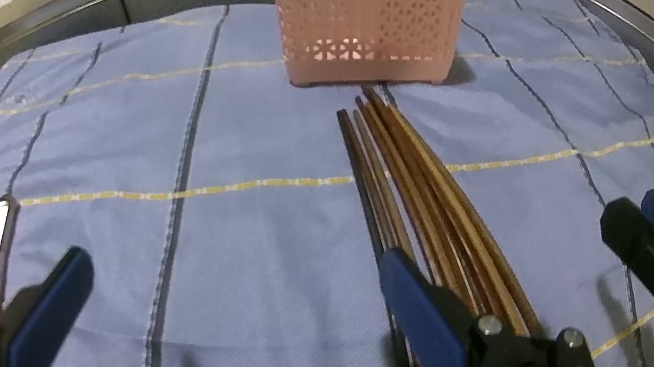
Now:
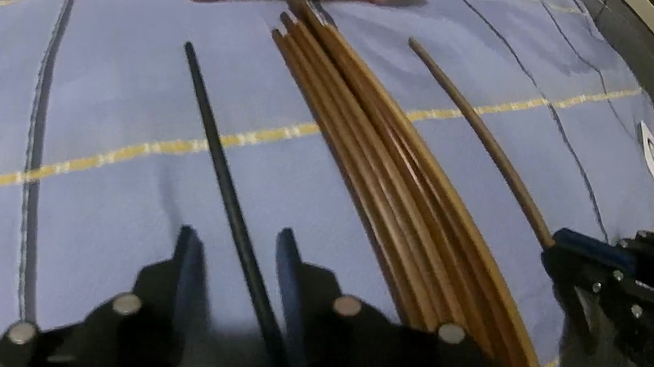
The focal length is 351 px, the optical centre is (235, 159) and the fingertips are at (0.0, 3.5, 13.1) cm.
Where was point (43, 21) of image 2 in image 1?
[185, 95]
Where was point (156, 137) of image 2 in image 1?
[265, 176]
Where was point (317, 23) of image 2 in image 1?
[380, 104]
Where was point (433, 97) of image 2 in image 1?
[466, 155]
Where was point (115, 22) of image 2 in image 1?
[239, 101]
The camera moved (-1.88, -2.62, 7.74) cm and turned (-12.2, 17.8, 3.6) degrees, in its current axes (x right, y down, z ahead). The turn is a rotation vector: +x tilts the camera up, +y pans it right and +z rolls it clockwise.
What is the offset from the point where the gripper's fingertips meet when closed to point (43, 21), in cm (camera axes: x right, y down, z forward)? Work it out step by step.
Match in image 1: (185, 95)
Lens distortion: too large to triangulate
Estimated depth ≈ 18.8 cm
Right of the camera ≈ -12.3 cm
Down from the camera ≈ -8.9 cm
From the fingertips = (right, down, depth) − fingertips = (-12.3, -8.9, 18.8) − (0.0, 3.5, 13.1) = (-12.3, -12.4, 5.7) cm
Would closing now pinch that exact spot? no
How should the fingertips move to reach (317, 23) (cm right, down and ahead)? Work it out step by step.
Match in image 1: (380, 104)
Lens distortion: too large to triangulate
Estimated depth ≈ 18.7 cm
Right of the camera ≈ 4.7 cm
Down from the camera ≈ -7.8 cm
From the fingertips = (right, down, depth) − fingertips = (4.7, -7.8, 18.7) − (0.0, 3.5, 13.1) = (4.7, -11.3, 5.6) cm
Would closing now pinch that exact spot? no
